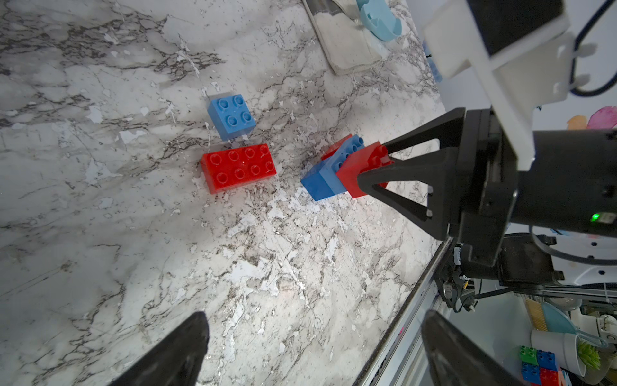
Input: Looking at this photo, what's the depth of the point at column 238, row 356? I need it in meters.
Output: The depth is 0.196 m.
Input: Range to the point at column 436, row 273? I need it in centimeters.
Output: It's roughly 40.4 cm from the lens.
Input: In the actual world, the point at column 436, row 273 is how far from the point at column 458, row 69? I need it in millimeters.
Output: About 401 mm, straight-line.
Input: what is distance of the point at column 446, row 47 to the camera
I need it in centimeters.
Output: Its depth is about 8.9 cm.
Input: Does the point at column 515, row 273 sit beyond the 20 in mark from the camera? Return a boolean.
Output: false
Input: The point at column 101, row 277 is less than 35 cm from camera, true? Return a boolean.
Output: true
